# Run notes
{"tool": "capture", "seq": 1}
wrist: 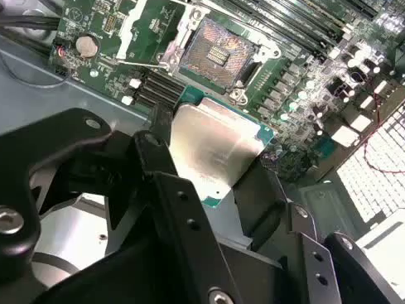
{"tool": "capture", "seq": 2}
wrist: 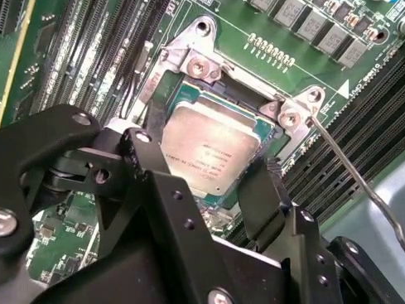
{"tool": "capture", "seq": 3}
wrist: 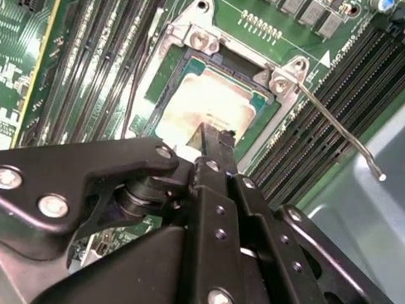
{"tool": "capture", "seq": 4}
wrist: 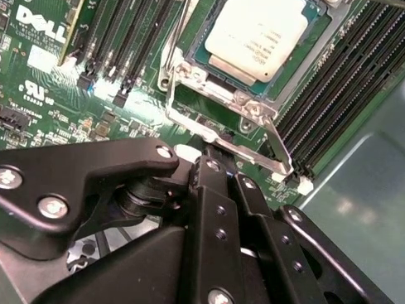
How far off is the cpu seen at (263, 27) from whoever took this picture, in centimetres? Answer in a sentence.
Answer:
The cpu seen at (263, 27) appears at a camera distance of 17.0 cm.
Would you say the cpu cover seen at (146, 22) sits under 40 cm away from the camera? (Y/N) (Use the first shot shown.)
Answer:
Y.
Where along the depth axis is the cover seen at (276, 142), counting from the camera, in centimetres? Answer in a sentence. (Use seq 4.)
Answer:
The camera is separated from the cover seen at (276, 142) by 19.2 cm.
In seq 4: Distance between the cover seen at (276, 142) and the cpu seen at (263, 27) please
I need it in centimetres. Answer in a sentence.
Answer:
The straight-line distance between the cover seen at (276, 142) and the cpu seen at (263, 27) is 6.3 cm.
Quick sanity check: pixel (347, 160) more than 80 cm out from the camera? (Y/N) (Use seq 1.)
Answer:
N.
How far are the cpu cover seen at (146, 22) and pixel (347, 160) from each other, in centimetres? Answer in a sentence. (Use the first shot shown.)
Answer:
The 3D distance between the cpu cover seen at (146, 22) and pixel (347, 160) comes to 24.0 cm.
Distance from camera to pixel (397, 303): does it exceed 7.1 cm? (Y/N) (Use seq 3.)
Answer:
Y.
